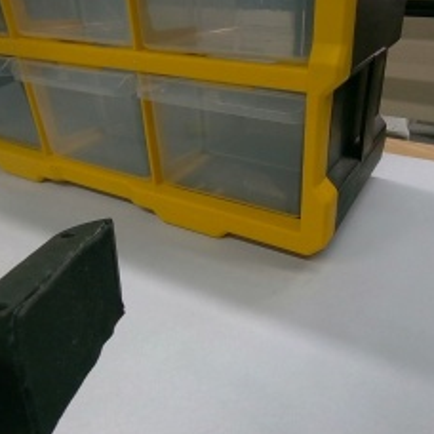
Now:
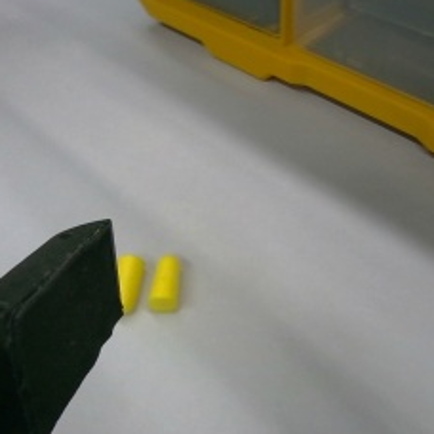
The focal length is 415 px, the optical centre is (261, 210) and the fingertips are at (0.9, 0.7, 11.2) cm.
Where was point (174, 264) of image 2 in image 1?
out of view
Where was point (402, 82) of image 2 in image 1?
[116, 165]
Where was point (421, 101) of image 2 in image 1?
[128, 175]
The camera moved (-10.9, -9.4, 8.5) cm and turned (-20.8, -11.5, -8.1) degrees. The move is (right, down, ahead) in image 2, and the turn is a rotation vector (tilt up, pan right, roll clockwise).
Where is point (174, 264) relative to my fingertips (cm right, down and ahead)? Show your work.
Same point in image 1: out of view, so can't triangulate
Depth by eye: about 17.8 cm
Right of the camera = (x - centre x) * depth / focal length = (174 - 261) * 17.8 / 415 = -3.7 cm
Down from the camera = (y - centre y) * depth / focal length = (264 - 210) * 17.8 / 415 = 2.3 cm
Offset = (right, down, depth) - fingertips = (-3.7, 2.3, 17.8) - (0.9, 0.7, 11.2) = (-4.6, 1.6, 6.6) cm
Between the fingers? no
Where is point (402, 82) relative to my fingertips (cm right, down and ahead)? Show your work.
Same point in image 1: (116, 165)
Lens distortion: small
Without the rotation = (116, 165) rotated by (20.8, 11.5, 8.1) degrees = (213, -11)
Shift in x = 213 - 402 = -189 px
Pixels from centre = 213 - 261 = -48 px
Depth = (focal length * move right - pixels from centre * move ahead) / shift = (415 * (-10.9) - (-48) * 8.5) / (-189) = (-4523.5 - (-408)) / (-189) = -4115.5 / (-189) = 21.8 cm
Right of the camera = (x - centre x) * depth / focal length = (402 - 261) * 21.8 / 415 = 7.4 cm
Down from the camera = (y - centre y) * depth / focal length = (82 - 210) * 21.8 / 415 = -6.7 cm
Offset = (right, down, depth) - fingertips = (7.4, -6.7, 21.8) - (0.9, 0.7, 11.2) = (6.5, -7.4, 10.6) cm
Between the fingers? no
